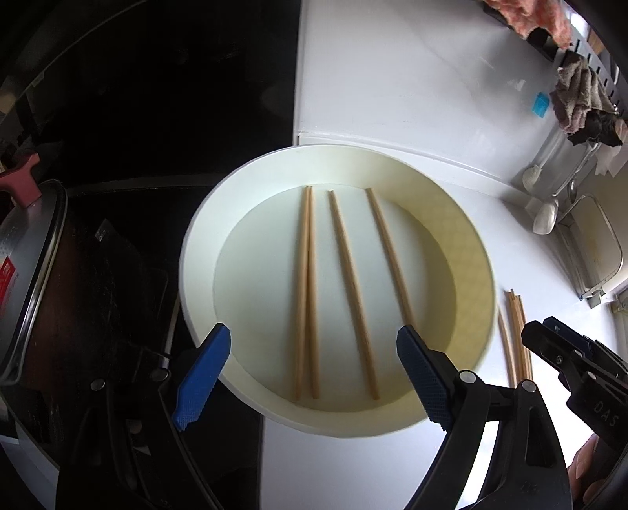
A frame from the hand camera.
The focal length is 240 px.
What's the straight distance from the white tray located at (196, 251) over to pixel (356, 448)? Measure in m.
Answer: 0.231
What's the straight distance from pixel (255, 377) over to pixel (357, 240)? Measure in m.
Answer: 0.174
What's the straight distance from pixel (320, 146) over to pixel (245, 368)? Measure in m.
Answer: 0.243
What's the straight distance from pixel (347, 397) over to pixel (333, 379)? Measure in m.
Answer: 0.020
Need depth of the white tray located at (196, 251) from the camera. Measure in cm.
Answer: 18.8
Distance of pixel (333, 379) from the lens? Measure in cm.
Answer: 18.7
